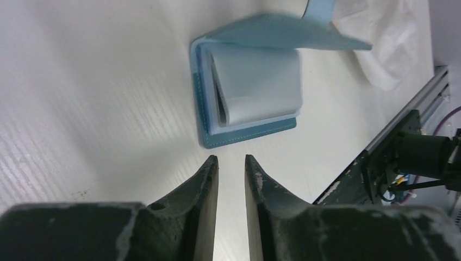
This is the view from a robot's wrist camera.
Does the blue card holder at [269, 30] lie left or right of the jaws?
A: left
B: right
=> B
Depth estimate for the blue card holder at [269, 30], please.
A: 111 millimeters
B: 177 millimeters
=> B
